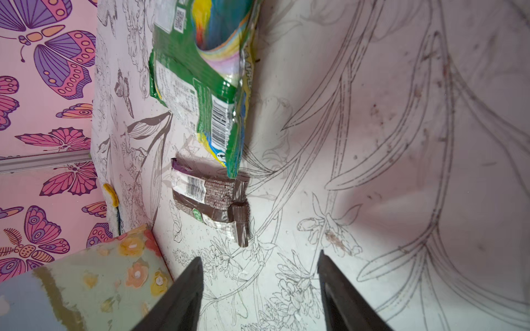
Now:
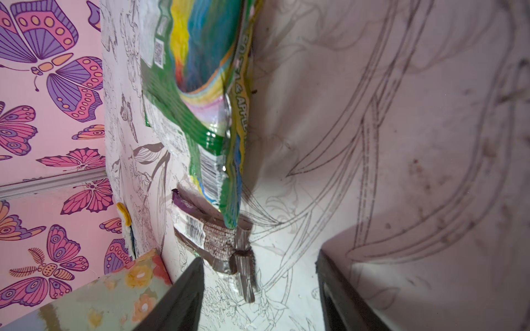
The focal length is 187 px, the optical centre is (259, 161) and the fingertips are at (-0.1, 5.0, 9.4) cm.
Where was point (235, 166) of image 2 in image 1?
[241, 118]
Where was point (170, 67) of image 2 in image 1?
[190, 31]
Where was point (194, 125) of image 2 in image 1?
[211, 77]
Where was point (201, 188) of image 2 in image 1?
[208, 141]
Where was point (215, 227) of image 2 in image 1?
[216, 182]
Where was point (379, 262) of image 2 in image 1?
[349, 187]
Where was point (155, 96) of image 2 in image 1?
[172, 58]
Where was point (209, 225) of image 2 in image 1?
[210, 181]
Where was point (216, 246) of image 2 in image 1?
[216, 199]
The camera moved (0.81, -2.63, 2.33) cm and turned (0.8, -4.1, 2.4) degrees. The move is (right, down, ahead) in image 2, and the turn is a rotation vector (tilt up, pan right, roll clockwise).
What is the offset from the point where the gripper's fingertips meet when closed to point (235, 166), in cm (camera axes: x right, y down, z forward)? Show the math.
Same point in image 1: (241, 118)
Lens distortion: small
Corrected for the turn = (241, 118) rotated by (-0.8, 4.1, -2.4) degrees = (253, 121)
Parallax in y = 121 - 166 = -45 px
Pixels from centre = 121 - 161 = -40 px
Depth = (focal length * move down - pixels from centre * move ahead) / parallax = (187 * (-2.63) - (-40) * 2.33) / (-45) = (-491.81 - (-93.2)) / (-45) = -398.61 / (-45) = 8.9 cm
Right of the camera = (x - centre x) * depth / focal length = (235 - 259) * 8.9 / 187 = -1.1 cm
Down from the camera = (y - centre y) * depth / focal length = (166 - 161) * 8.9 / 187 = 0.2 cm
From the fingertips = (right, down, depth) - fingertips = (-1.1, 0.2, 8.9) - (-0.1, 5.0, 9.4) = (-1.0, -4.8, -0.5) cm
Between the fingers? no
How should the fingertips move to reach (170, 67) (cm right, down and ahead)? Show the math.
Same point in image 1: (190, 31)
Lens distortion: small
Corrected for the turn = (190, 31) rotated by (-0.8, 4.1, -2.4) degrees = (200, 41)
Parallax in x = 200 - 170 = 30 px
Pixels from centre = 200 - 259 = -59 px
Depth = (focal length * move right - pixels from centre * move ahead) / parallax = (187 * 0.81 - (-59) * 2.33) / 30 = (151.47 - (-137.47)) / 30 = 288.94 / 30 = 9.6 cm
Right of the camera ≈ -4.6 cm
Down from the camera ≈ -4.5 cm
From the fingertips = (right, down, depth) - fingertips = (-4.6, -4.5, 9.6) - (-0.1, 5.0, 9.4) = (-4.5, -9.5, 0.2) cm
Between the fingers? no
